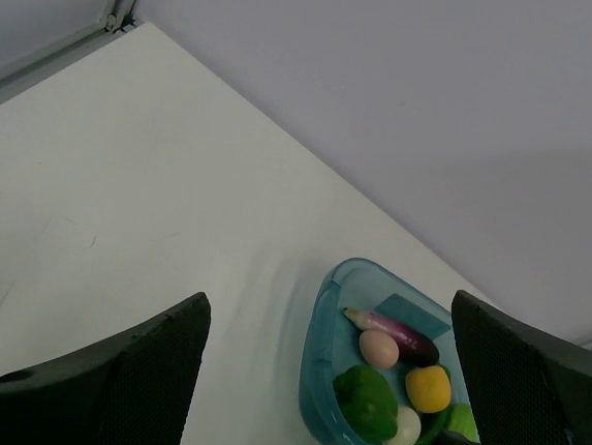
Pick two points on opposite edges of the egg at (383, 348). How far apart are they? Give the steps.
True span: about 5.2 cm
Opposite edges: (360, 348), (398, 348)
Apparent span = 398 - 360 = 38 px
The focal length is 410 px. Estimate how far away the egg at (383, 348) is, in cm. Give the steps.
Depth = focal length * true span / apparent span = 410 * 5.2 / 38 = 56.1 cm
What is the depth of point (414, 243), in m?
0.821
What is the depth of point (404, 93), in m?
0.641
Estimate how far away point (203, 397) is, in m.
0.388
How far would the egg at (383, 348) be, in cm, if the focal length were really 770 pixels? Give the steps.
Depth = focal length * true span / apparent span = 770 * 5.2 / 38 = 105.4 cm
